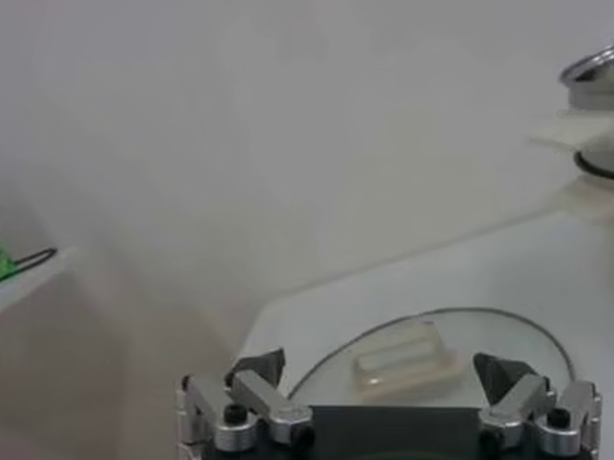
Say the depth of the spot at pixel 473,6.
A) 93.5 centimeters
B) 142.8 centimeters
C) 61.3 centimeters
C)
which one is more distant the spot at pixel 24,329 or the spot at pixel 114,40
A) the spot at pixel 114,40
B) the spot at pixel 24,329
B)
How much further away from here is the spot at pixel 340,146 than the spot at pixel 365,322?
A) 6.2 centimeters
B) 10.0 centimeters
B)
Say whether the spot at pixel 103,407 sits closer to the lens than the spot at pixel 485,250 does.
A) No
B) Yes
A)
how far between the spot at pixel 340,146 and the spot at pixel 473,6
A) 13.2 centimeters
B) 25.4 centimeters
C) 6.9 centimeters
B)
